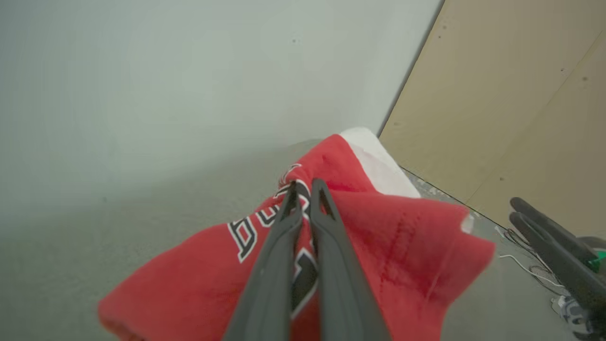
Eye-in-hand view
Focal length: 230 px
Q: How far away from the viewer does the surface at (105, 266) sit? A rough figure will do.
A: 0.22 m or so.
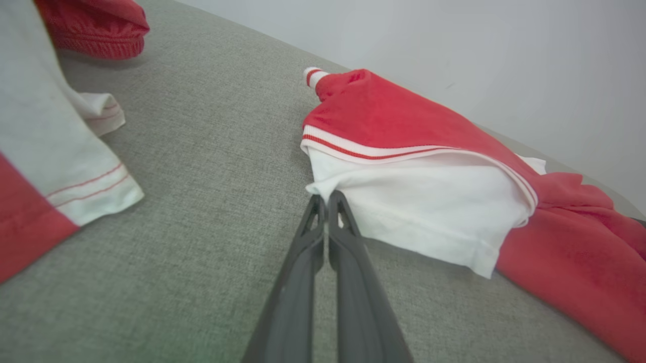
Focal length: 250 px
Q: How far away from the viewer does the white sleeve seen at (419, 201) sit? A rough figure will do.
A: 0.13 m or so.
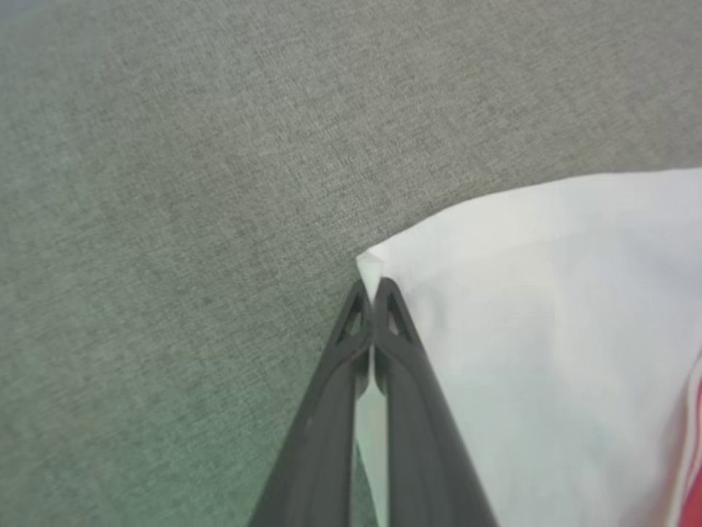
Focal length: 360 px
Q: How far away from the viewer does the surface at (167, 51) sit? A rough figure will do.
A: 0.11 m or so.
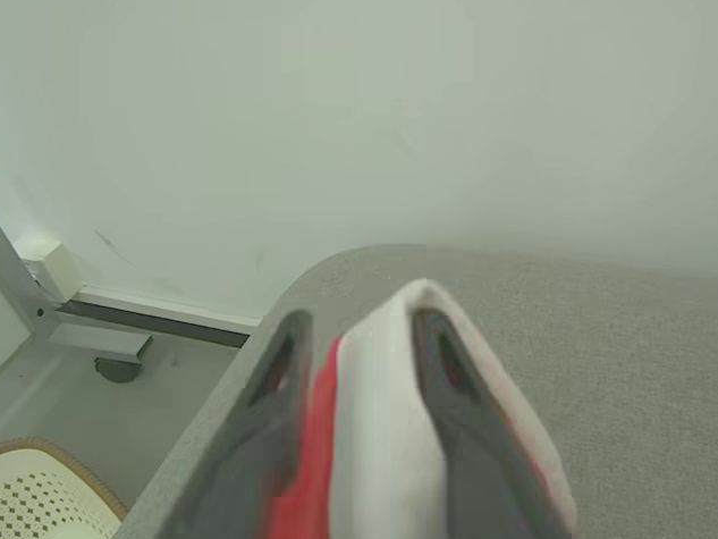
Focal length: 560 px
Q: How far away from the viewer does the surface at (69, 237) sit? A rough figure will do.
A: 0.77 m or so.
